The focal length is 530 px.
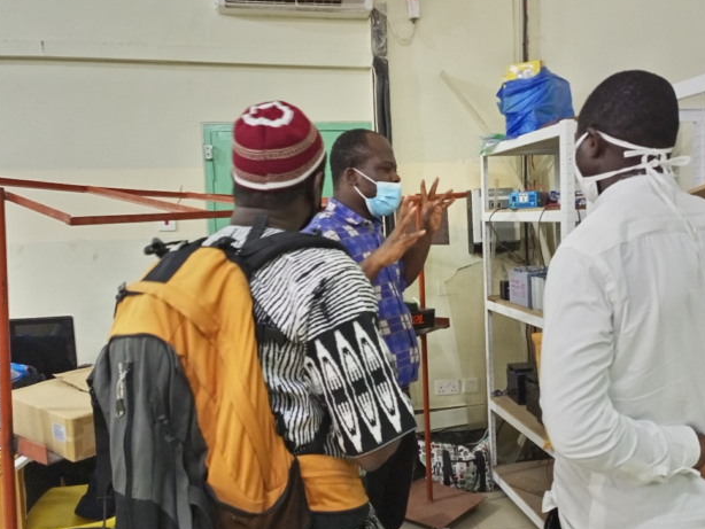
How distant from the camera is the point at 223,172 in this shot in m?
2.98

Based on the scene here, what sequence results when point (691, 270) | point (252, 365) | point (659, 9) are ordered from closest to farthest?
point (252, 365) < point (691, 270) < point (659, 9)

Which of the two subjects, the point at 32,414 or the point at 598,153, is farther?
the point at 32,414

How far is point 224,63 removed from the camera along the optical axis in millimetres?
2922

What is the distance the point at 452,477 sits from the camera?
2.77 m

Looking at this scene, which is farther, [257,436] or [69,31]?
[69,31]

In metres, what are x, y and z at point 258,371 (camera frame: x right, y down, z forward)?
(-0.13, 0.15, 0.74)

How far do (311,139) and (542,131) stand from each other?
1.55 meters

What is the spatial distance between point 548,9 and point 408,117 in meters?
1.02

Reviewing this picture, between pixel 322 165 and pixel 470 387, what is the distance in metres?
2.58

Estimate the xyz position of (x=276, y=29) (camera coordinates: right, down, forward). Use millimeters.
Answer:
(-419, -1298, 2947)

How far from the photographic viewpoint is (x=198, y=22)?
2.87 m

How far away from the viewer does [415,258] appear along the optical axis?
192cm

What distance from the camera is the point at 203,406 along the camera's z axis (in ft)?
2.41

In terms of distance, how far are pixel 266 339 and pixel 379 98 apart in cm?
249

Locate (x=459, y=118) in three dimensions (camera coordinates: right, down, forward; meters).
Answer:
(0.64, -0.86, 3.12)

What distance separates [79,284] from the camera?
9.49 feet

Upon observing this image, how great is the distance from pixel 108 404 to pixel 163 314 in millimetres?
174

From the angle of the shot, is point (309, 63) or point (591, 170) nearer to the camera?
point (591, 170)

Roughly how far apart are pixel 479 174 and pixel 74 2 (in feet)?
7.75

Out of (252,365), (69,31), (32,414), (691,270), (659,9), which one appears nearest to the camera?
(252,365)

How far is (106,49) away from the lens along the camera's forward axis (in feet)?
9.16

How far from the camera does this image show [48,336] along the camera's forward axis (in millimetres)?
2326
